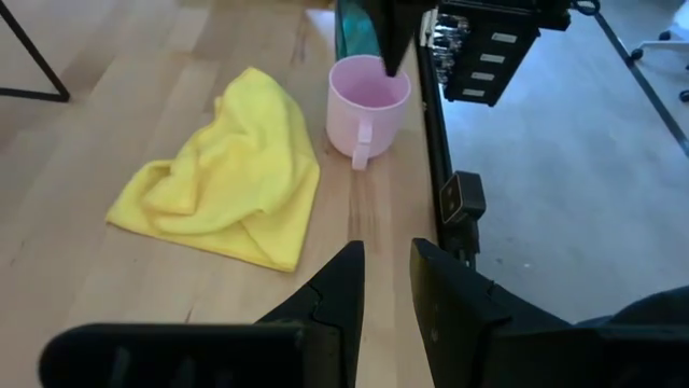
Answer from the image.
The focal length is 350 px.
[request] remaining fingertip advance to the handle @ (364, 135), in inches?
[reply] ~10.1in
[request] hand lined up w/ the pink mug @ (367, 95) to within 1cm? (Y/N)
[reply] N
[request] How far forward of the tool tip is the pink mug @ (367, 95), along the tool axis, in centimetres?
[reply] ~33.4cm
